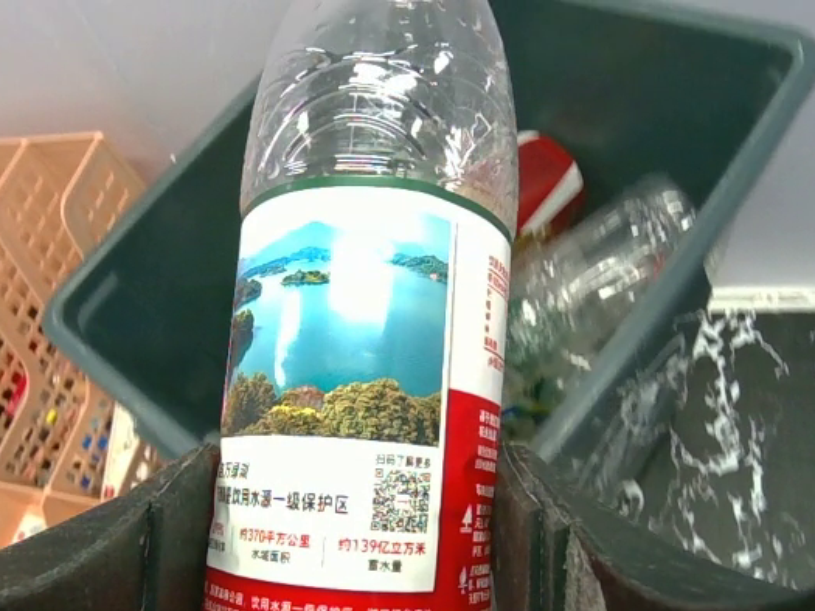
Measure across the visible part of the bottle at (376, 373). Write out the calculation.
Physical size ~ 5.4 cm
Opposite edges: (229, 367), (502, 379)
Apparent size = sqrt((502 - 229)**2 + (379 - 367)**2) = 273 px
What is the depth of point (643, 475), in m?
0.56
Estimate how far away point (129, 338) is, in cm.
38.5
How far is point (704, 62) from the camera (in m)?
0.34
